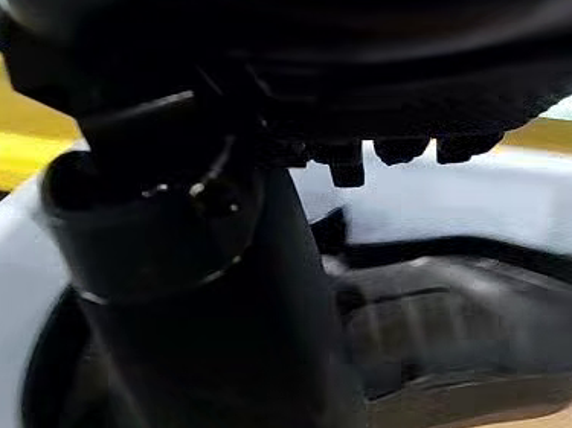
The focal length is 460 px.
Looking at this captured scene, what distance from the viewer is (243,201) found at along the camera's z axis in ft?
0.229

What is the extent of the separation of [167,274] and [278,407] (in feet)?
0.102

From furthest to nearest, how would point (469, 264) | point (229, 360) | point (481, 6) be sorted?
point (469, 264) > point (229, 360) > point (481, 6)

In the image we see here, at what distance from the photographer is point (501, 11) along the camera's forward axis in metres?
0.054

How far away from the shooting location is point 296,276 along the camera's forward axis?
78 millimetres

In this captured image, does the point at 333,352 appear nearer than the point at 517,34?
No

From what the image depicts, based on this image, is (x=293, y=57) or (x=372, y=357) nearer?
(x=293, y=57)

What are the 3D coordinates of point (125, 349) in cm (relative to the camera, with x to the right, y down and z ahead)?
(-2.4, 2.1, 7.5)

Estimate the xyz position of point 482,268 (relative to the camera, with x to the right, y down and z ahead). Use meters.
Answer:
(0.120, 0.033, 0.266)

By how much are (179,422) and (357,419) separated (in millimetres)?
35

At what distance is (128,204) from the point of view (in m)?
0.066

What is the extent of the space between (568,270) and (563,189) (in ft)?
0.157

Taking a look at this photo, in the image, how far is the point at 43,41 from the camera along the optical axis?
65mm

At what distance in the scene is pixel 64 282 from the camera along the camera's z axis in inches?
10.12

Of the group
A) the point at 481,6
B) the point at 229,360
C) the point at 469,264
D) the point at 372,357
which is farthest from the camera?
the point at 469,264

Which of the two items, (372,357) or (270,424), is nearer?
(270,424)

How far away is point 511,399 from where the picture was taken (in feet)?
0.640

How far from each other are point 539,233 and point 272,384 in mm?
250

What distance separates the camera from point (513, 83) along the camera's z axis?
0.065 meters

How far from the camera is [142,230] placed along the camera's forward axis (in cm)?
6.6

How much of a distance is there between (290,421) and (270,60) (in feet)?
0.195

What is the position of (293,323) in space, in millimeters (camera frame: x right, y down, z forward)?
(1, 19, 78)

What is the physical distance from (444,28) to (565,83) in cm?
2.2
